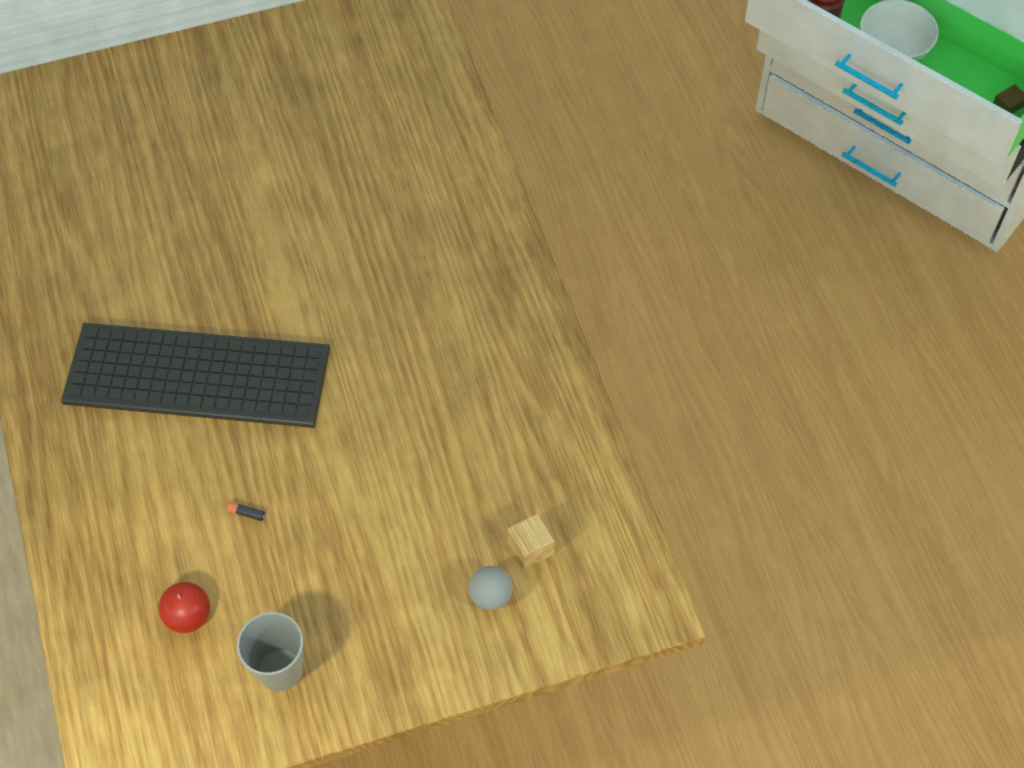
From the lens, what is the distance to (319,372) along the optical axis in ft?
7.336

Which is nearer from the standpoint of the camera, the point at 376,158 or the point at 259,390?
the point at 259,390

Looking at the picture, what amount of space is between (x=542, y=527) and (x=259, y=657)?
0.399m

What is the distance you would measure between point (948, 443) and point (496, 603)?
4.567 ft

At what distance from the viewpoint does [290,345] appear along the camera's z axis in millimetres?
2255

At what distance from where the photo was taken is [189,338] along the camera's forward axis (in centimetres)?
226.4

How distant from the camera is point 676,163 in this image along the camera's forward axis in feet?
11.329

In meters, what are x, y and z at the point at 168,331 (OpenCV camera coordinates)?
(-0.490, -0.075, 2.272)

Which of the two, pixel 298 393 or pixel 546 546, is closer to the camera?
pixel 546 546

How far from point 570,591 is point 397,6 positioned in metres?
1.057

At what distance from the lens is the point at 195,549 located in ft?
6.950

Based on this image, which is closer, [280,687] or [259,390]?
[280,687]

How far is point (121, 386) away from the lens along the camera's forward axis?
7.297ft

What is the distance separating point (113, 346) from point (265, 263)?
253 millimetres

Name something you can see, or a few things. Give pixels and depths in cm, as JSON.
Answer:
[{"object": "ball", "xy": [490, 588], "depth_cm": 202.9}, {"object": "keyboard", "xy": [197, 375], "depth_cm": 223.2}]

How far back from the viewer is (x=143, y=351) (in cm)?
225.2

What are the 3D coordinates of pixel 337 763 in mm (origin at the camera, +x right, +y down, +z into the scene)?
(-307, 668, 2802)

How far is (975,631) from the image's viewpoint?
291.5cm
